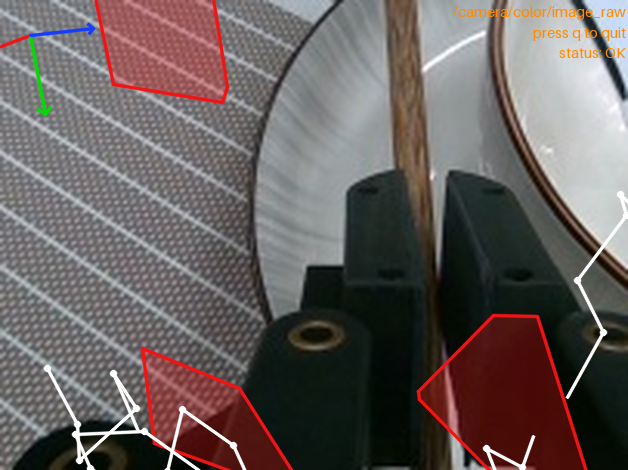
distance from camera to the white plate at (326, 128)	17.6cm
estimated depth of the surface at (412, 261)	8.2cm
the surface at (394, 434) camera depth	8.0cm
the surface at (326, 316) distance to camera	7.5cm
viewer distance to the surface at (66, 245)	18.5cm
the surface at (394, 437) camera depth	8.0cm
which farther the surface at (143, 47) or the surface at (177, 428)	the surface at (143, 47)
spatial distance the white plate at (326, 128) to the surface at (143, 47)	7.4cm
